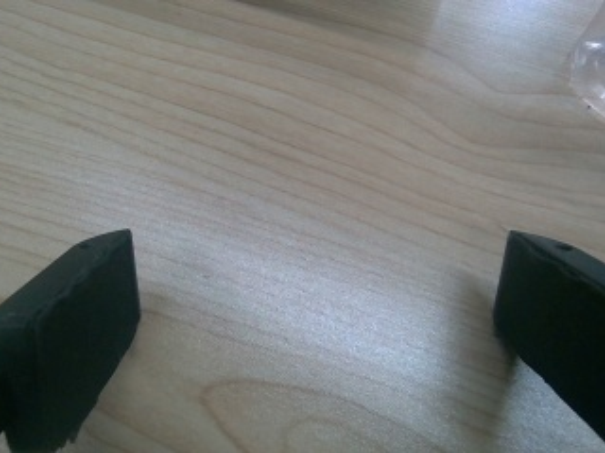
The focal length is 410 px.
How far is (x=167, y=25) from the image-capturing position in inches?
5.82

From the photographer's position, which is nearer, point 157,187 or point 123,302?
point 123,302

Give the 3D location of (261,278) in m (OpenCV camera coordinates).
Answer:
(-0.010, 0.013, 0.104)

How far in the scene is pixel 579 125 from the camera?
0.133 meters

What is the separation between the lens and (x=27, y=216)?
0.109m

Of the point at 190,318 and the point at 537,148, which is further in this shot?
the point at 537,148

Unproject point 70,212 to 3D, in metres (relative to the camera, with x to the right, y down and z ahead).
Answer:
(-0.064, -0.004, 0.110)

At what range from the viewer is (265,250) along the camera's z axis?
0.108 m

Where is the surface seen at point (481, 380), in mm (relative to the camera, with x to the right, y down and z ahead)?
(40, 35, 95)

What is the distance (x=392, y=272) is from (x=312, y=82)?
0.230 ft

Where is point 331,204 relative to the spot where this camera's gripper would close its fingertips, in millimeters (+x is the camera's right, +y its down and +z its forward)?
(5, -12, 3)

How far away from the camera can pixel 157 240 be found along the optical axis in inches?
4.23

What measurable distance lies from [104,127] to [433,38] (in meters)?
0.117

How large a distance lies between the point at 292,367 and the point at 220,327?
0.019 m

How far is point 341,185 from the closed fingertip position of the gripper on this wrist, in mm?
20

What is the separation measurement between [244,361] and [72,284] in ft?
0.146

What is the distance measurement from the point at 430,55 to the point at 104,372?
0.455ft

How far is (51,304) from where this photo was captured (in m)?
0.058

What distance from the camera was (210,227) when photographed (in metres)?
0.110

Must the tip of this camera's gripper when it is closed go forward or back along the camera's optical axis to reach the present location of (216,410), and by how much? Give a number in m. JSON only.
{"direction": "back", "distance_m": 0.023}

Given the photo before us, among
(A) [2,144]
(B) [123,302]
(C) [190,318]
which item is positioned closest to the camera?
(B) [123,302]

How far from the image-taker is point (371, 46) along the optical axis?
0.146 m

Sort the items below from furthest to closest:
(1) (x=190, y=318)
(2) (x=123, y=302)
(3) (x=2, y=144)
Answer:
(3) (x=2, y=144) → (1) (x=190, y=318) → (2) (x=123, y=302)

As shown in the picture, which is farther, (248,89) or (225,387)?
(248,89)

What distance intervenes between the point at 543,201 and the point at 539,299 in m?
0.052

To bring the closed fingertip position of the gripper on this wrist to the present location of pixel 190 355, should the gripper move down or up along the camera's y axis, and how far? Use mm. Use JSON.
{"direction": "down", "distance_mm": 24}

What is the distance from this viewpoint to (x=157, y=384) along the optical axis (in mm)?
91
